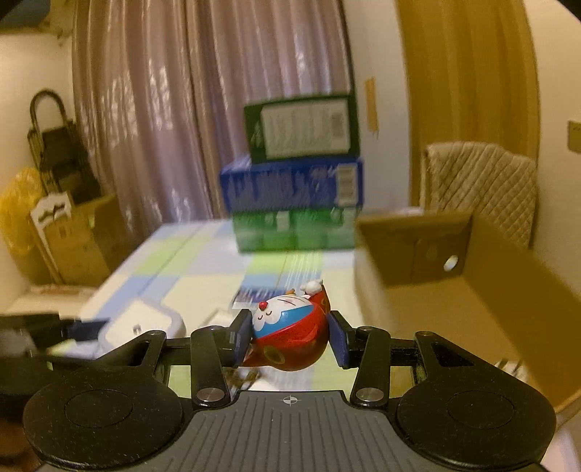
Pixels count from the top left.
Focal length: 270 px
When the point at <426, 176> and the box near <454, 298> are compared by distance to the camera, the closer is the box near <454, 298>.
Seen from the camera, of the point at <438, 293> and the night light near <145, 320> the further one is the point at <438, 293>.
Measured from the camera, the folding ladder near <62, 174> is 129.2 centimetres away.
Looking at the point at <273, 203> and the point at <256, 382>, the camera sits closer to the point at <256, 382>.
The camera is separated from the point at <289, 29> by 108.3 centimetres.
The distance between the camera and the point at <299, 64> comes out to 116.8 centimetres.
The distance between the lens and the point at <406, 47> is 49.5 centimetres.
